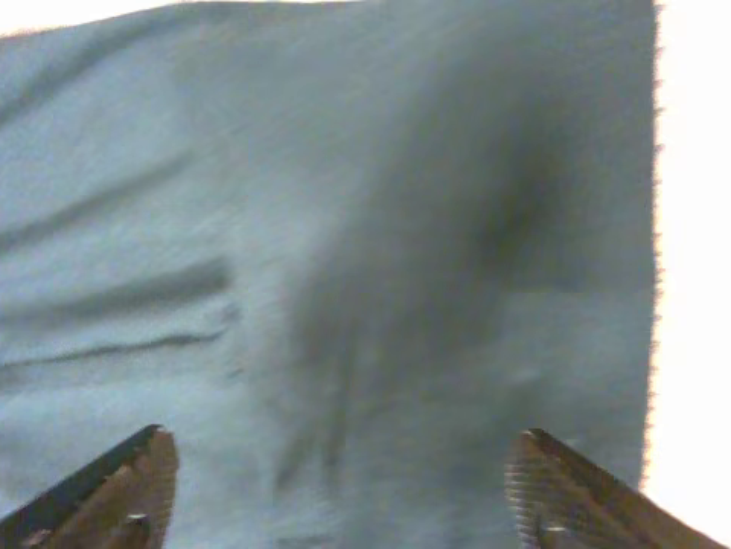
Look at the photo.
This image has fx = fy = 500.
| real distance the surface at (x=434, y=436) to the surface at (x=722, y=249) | 111 millimeters. |
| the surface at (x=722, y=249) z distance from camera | 157 millimeters. |
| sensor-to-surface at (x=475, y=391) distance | 176 millimeters. |
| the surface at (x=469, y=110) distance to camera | 158 millimeters. |
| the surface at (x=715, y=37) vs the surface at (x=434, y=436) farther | The surface at (x=434, y=436). |
